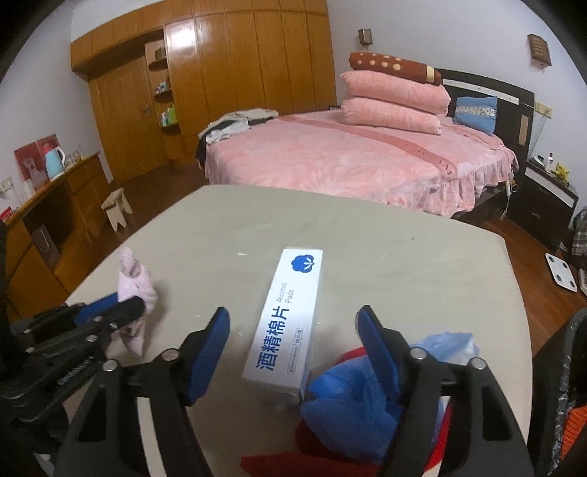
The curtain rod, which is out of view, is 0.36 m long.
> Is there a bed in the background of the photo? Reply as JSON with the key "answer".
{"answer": "yes"}
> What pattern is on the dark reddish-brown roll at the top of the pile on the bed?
Light dots
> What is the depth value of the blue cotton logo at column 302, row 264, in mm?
roughly 157 millimeters
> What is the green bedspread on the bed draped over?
The bedspread is pink, not green, and it is draped over the mattress.
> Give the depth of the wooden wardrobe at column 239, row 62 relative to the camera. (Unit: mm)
roughly 2084 millimeters
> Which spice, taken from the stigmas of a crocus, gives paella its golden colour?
Saffron
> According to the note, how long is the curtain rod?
0.36 m
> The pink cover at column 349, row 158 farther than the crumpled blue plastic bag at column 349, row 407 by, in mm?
roughly 556 millimeters
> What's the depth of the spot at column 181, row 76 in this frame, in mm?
roughly 1881 millimeters
